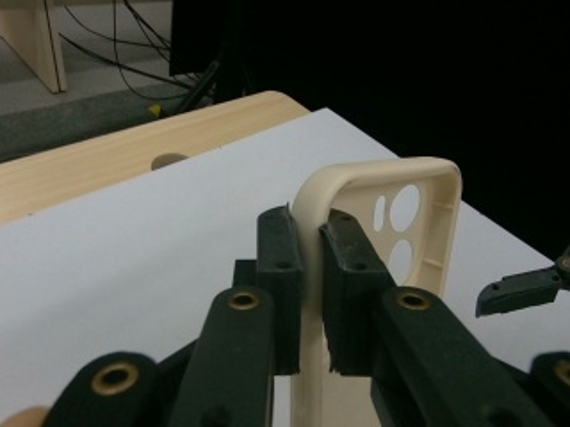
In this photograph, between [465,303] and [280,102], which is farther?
[280,102]

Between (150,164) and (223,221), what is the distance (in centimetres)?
12.5

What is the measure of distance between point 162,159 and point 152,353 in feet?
0.778

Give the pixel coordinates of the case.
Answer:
(376,191)

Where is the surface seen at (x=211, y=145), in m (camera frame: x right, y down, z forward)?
(-0.090, -0.084, 0.469)

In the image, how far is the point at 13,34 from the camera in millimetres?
1592

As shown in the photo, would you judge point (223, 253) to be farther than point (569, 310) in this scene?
No

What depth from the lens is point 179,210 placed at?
35.6 centimetres

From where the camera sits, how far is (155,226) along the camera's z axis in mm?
336

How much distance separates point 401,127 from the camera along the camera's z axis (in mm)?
1034

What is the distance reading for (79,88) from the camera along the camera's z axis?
1.597m

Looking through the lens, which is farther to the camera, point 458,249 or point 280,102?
point 280,102

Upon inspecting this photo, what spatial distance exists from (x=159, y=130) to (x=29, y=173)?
0.495 ft

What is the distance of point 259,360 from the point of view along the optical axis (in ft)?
0.183

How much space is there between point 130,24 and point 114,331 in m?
2.248

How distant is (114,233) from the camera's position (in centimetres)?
32.0

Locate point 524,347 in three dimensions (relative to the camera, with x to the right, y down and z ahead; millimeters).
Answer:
(207, 117, 340)

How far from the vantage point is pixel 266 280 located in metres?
0.077
